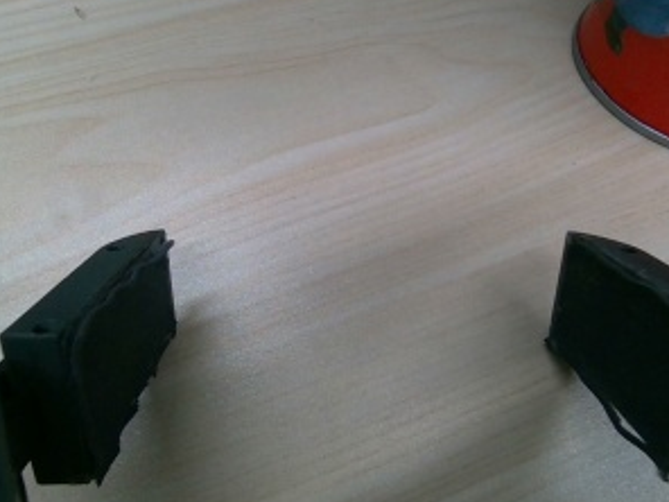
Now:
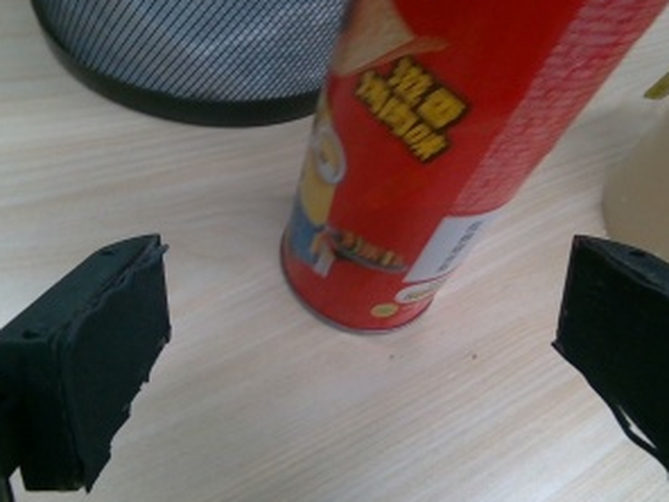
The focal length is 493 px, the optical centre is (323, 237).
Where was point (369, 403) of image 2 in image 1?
out of view
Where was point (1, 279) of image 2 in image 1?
[210, 89]
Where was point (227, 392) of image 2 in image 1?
[537, 234]
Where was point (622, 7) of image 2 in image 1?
moved
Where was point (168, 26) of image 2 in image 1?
out of view
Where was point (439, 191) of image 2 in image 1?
out of view
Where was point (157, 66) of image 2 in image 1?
out of view
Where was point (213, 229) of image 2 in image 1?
[471, 29]
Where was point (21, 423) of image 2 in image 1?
on the gripper
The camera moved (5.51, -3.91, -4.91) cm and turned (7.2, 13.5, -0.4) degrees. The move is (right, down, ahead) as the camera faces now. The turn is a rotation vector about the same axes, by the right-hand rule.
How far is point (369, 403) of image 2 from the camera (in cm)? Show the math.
In image 1: out of view, so can't triangulate
Depth by eye ≈ 17.8 cm
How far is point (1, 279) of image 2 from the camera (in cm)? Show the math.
In image 1: (210, 89)
Lens distortion: small
Without the rotation = (210, 89) rotated by (-7.2, -13.5, 0.4) degrees = (85, 144)
Shift in y = 144 - 279 = -135 px
Pixels from centre = 144 - 237 = -93 px
Depth = (focal length · move down - pixels from centre · move ahead) / shift = (493 · (-3.91) - (-93) · (-4.91)) / (-135) = (-1927.63 - 456.63) / (-135) = -2384.26 / (-135) = 17.7 cm
